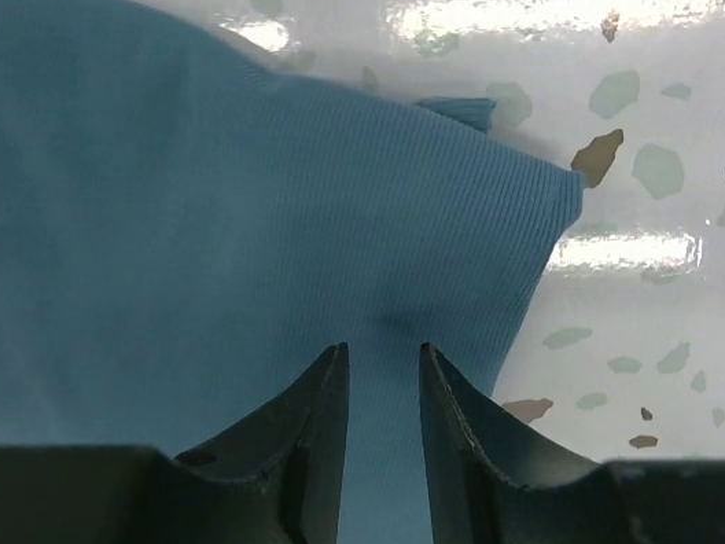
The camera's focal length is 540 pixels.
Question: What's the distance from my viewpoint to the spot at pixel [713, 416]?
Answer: 0.192 metres.

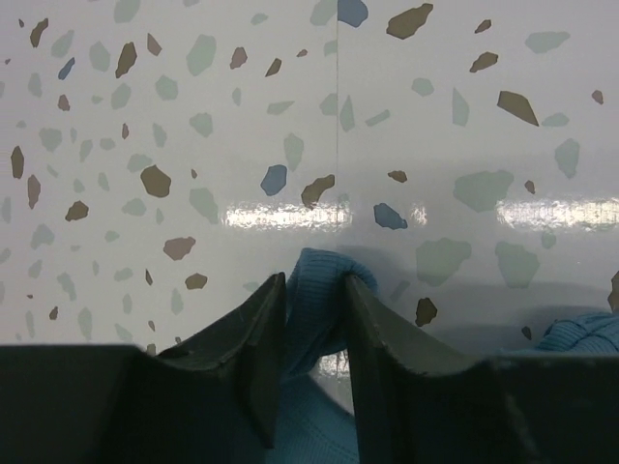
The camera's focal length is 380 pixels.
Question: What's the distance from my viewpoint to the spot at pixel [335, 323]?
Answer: 0.162 metres.

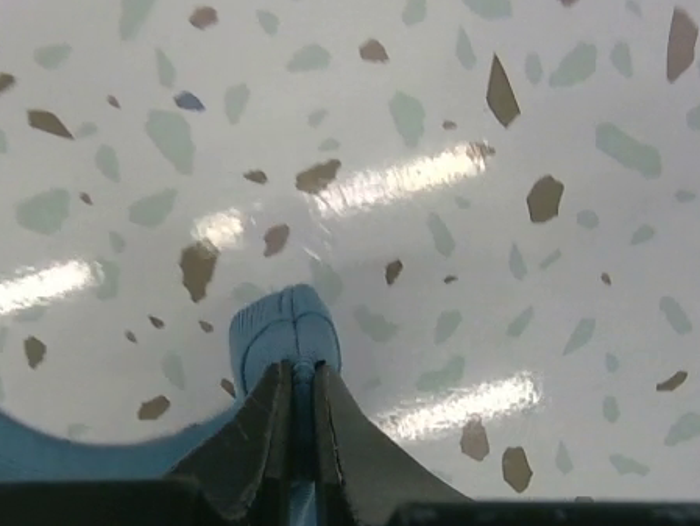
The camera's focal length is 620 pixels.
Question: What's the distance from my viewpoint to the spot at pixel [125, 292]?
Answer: 0.236 metres.

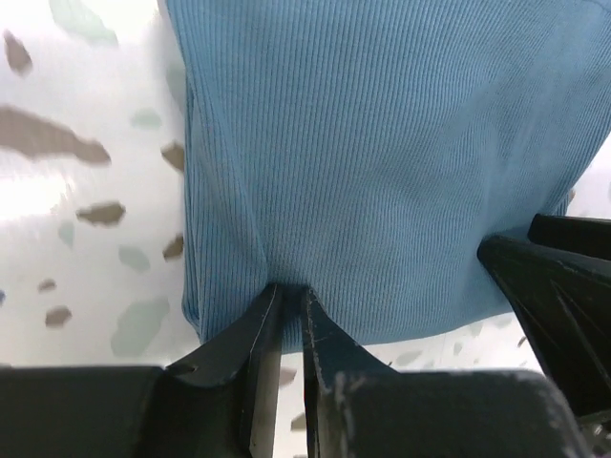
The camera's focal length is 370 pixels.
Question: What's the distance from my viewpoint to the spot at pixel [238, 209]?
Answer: 0.125 metres.

